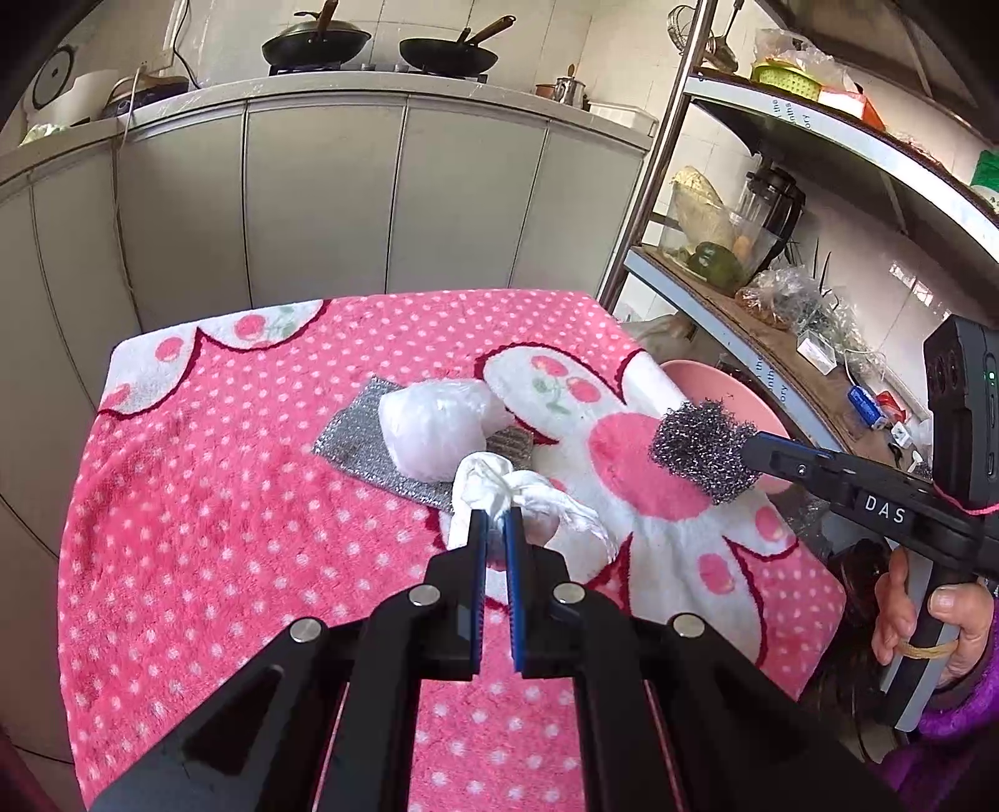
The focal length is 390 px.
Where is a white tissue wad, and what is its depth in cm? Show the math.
Pixel: (435, 424)
Endpoints: (387, 448), (504, 407)
Size in pixels = √((504 - 387)² + (448 - 407)²) = 124 px
Actual size ≈ 6.7 cm
Depth = focal length · actual size / size in pixels = 390 · 6.7 / 124 = 21.1 cm
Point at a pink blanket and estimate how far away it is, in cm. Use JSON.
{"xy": [210, 528], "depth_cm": 16.5}
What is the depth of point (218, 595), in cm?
14.2
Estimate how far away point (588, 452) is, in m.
0.272
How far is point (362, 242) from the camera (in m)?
0.900
